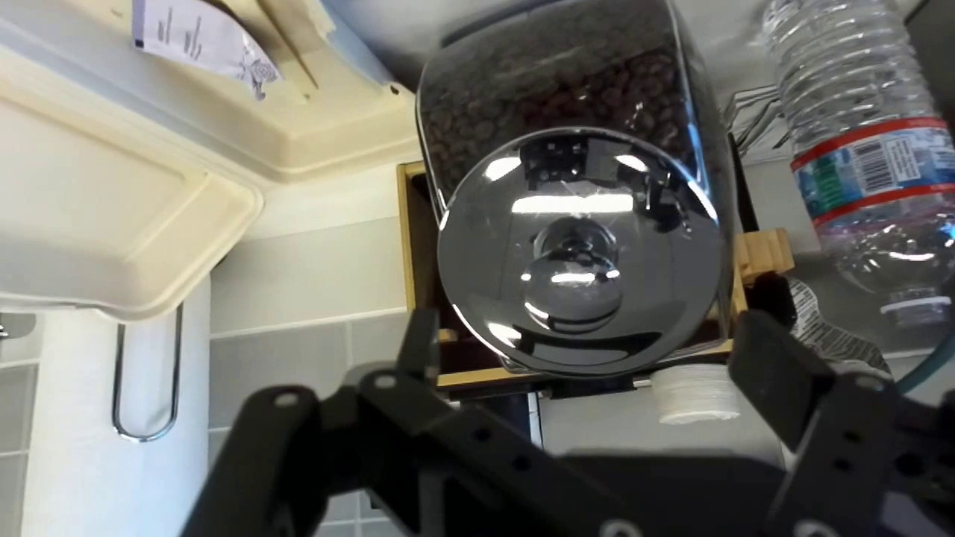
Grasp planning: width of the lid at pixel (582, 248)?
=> ~5.2in.
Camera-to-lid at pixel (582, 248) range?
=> ~9.4in.
